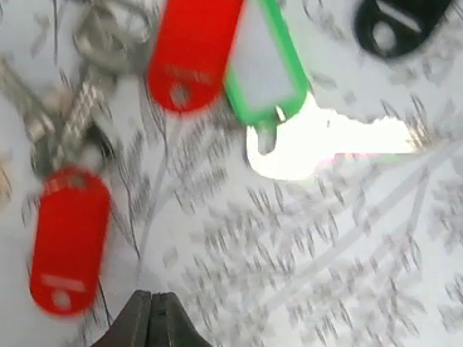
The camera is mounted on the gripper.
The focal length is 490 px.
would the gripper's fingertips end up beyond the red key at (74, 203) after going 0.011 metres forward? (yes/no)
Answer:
No
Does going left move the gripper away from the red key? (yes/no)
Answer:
No
